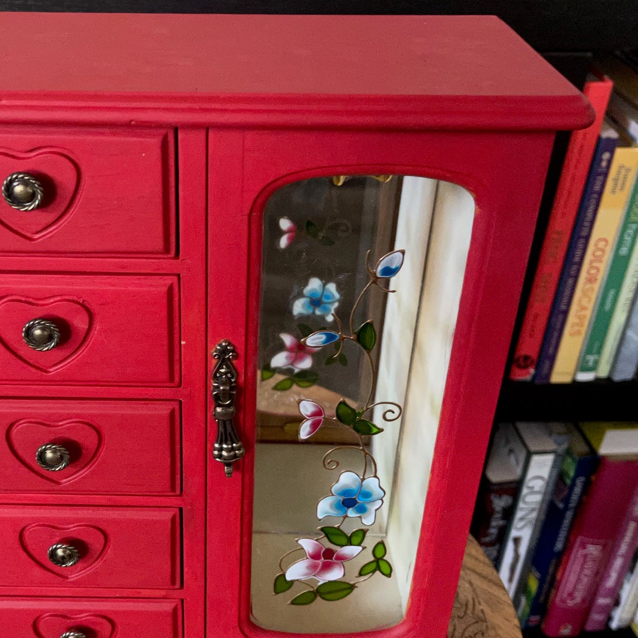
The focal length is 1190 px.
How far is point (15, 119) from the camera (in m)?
0.669
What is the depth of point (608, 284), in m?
1.016
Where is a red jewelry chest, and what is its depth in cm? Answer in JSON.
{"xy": [198, 338], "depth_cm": 73.2}
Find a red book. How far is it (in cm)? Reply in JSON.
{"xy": [559, 234], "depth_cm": 98.4}
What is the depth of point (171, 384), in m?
0.748
